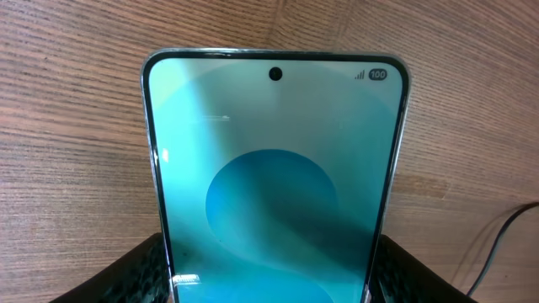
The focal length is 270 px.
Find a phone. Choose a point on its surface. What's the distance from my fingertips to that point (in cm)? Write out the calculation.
Where the fingertips would meet: pixel (267, 249), depth ≈ 9.5 cm
Phone: pixel (275, 122), depth ≈ 7.4 cm
Forward = object depth − fingertip depth = 7.4 − 9.5 = -2.1 cm
Right of the fingertips ≈ 0.3 cm
Down from the fingertips ≈ -4.2 cm
Straight-line distance = √(forward² + right² + down²) = √((-2.1)² + 0.3² + (-4.2)²) = 4.7 cm
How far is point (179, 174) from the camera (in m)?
0.078
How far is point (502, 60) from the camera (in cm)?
18.9
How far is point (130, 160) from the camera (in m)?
0.133
